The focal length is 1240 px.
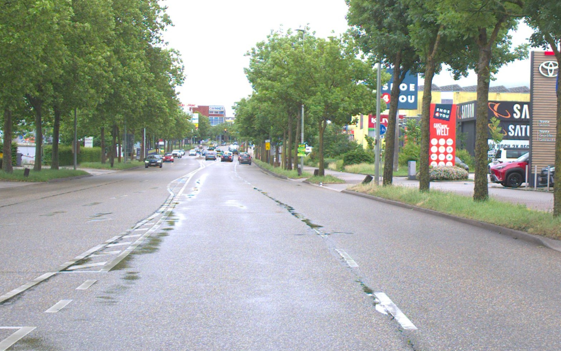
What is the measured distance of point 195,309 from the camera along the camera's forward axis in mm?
11751

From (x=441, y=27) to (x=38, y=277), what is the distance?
23451mm

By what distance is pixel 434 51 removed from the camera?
125 feet

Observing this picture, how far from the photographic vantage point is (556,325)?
35.7ft

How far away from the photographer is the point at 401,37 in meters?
41.4

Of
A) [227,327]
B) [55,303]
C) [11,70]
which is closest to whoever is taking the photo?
[227,327]

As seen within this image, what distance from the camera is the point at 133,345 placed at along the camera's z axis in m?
9.75

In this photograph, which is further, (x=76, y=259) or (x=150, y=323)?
(x=76, y=259)

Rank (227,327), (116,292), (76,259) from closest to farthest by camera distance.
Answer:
(227,327), (116,292), (76,259)

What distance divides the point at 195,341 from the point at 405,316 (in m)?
2.36

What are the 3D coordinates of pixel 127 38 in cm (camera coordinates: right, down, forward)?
(-917, -818, 7461)

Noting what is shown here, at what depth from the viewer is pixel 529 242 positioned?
2027 centimetres

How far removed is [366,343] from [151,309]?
2734 mm

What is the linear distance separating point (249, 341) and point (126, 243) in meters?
10.4

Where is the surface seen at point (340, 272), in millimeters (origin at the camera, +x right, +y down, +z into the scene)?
(746, 1207, 15449)

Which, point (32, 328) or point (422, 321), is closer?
point (32, 328)

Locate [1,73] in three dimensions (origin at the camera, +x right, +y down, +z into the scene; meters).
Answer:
(-12.47, -4.52, 55.51)

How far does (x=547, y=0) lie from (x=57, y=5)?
3161 centimetres

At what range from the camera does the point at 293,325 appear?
35.4ft

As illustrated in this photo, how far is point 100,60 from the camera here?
2532 inches

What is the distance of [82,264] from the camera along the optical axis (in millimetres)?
16405

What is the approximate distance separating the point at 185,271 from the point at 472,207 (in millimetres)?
13814
